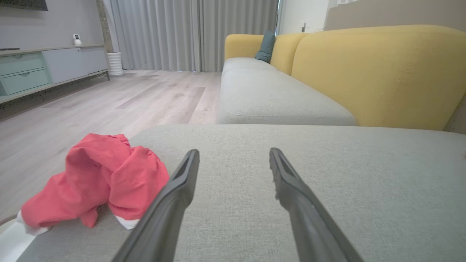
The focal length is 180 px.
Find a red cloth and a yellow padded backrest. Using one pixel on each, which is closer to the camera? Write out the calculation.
Red cloth: pixel (115, 174), depth ~ 20.4 cm
Yellow padded backrest: pixel (387, 69), depth ~ 61.7 cm
Compare the depths: 20.4 < 61.7
Closer to the camera: red cloth
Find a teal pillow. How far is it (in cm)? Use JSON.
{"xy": [264, 54], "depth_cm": 235.0}
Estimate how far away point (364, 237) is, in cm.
21.3
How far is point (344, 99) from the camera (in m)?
0.84
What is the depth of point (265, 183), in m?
0.29
